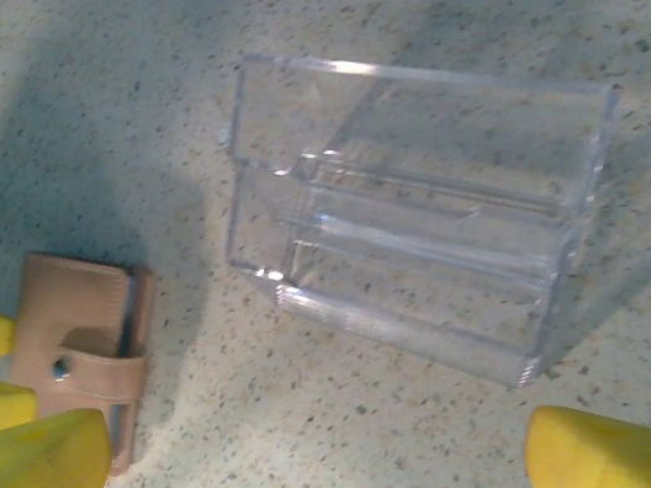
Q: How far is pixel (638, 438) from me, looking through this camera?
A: 76 millimetres
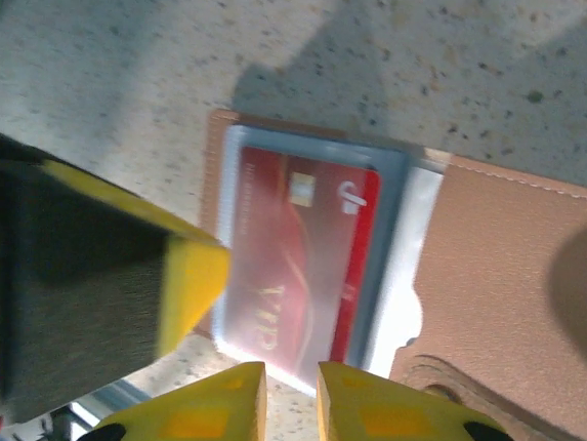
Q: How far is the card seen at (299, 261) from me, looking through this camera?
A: 144 millimetres
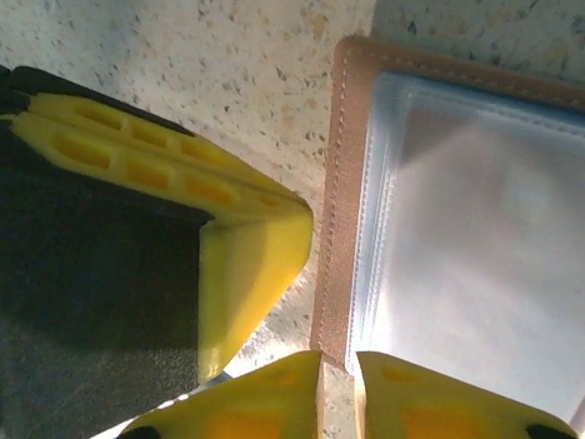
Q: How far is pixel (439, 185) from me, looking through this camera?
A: 105 millimetres
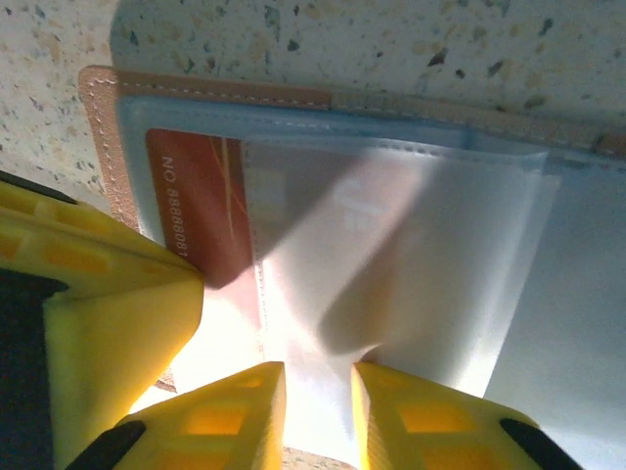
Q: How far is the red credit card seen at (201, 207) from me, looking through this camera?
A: 85 millimetres
